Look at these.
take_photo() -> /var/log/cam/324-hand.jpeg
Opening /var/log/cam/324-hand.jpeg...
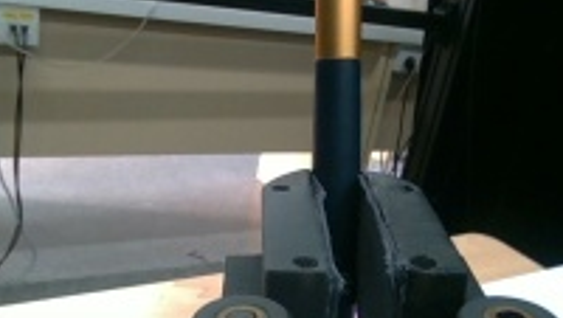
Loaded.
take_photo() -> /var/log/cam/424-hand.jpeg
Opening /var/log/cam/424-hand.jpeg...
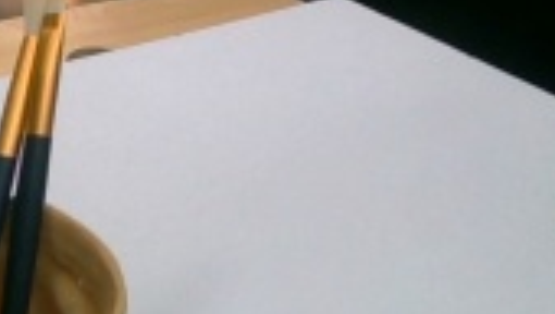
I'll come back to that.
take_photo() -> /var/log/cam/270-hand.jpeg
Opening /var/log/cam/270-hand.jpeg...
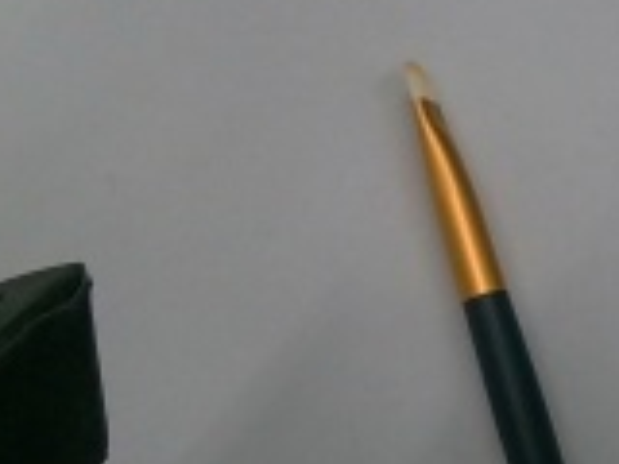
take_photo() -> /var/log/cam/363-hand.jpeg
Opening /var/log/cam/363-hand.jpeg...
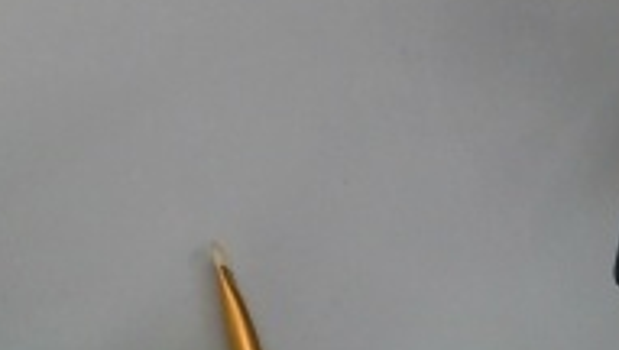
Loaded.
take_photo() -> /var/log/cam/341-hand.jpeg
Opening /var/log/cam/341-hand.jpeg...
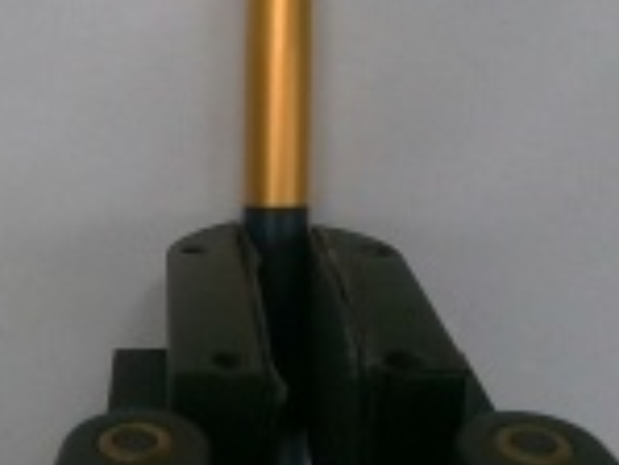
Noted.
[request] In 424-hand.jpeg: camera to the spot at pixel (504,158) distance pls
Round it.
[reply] Its depth is about 0.4 metres.
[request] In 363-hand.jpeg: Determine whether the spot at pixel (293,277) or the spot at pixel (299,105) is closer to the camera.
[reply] The spot at pixel (293,277) sits closer.
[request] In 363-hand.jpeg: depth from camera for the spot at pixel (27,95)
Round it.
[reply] Looks like 0.2 metres.
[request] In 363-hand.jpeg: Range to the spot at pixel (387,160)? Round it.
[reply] I'd say 0.2 metres.
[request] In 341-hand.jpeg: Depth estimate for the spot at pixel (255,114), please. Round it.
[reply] Roughly 0.1 metres from the viewpoint.
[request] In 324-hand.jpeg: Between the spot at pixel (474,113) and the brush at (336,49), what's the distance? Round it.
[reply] Best guess: 1.4 metres.
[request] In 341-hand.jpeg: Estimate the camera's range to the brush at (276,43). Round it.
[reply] The brush at (276,43) sits about 0.1 metres away.
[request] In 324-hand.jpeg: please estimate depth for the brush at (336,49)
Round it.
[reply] Its depth is about 0.1 metres.
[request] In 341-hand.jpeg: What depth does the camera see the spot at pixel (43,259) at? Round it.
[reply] Depth: 0.1 metres.
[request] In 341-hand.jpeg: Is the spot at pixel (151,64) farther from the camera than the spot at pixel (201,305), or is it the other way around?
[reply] Farther: the spot at pixel (151,64)
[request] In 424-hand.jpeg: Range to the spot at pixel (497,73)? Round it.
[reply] It's about 0.6 metres away.
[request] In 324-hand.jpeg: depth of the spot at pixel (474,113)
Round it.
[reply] The camera is 1.4 metres from the spot at pixel (474,113).
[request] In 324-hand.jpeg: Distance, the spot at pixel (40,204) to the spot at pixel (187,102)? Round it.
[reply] Looks like 0.7 metres.
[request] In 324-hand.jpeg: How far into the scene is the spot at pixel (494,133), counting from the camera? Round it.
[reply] 1.4 metres from the camera.
